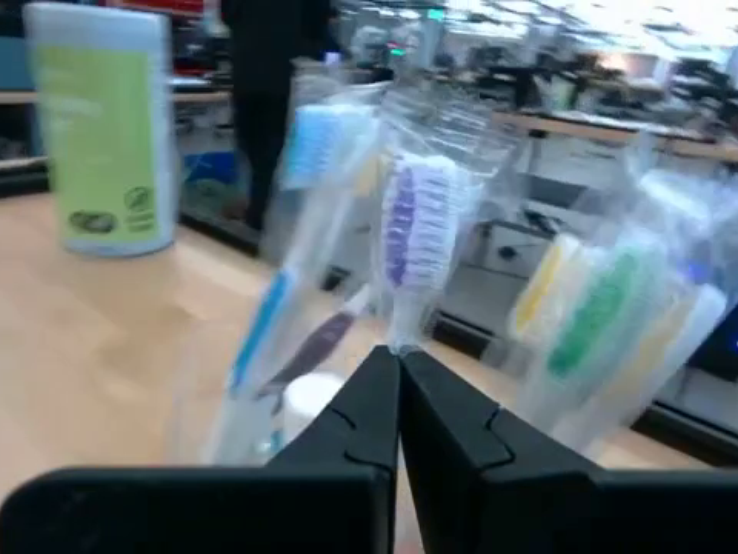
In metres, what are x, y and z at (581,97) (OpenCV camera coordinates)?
(1.177, -0.994, 2.803)

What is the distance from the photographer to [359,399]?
0.077m

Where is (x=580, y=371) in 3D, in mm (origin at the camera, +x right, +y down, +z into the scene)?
(51, 23, 122)

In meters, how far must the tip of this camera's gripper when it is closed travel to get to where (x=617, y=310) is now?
0.053

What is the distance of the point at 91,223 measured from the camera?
443 mm

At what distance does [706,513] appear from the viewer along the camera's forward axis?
3.6 cm

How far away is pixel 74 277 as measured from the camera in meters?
0.417

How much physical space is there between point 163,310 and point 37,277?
0.124m

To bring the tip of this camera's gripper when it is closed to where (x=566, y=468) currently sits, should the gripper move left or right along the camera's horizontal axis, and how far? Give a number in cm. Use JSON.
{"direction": "right", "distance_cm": 1.7}

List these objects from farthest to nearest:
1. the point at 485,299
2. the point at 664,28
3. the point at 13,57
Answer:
the point at 664,28
the point at 485,299
the point at 13,57

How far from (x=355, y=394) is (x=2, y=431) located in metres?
0.271

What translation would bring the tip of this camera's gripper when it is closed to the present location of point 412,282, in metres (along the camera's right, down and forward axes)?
(0.004, -0.018, 0.003)

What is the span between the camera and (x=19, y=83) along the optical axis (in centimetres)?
183.7

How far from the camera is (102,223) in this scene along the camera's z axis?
1.454 ft

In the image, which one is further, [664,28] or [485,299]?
[664,28]

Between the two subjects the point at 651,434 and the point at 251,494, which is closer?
the point at 251,494

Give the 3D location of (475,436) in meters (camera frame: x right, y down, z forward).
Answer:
(0.014, 0.021, 0.066)

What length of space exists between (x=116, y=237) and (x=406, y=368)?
43.7 cm

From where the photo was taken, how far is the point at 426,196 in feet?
0.379

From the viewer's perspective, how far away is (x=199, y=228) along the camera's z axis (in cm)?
54.3

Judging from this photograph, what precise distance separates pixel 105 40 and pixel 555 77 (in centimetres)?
267.0

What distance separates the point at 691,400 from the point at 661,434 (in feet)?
6.278

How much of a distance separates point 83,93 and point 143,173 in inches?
3.13

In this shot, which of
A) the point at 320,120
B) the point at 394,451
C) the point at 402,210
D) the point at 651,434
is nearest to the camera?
the point at 394,451

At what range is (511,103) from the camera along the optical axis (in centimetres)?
269.3

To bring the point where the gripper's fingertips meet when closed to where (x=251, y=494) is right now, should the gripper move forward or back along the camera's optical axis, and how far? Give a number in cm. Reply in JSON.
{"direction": "back", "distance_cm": 7.5}

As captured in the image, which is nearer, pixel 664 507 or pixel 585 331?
pixel 664 507
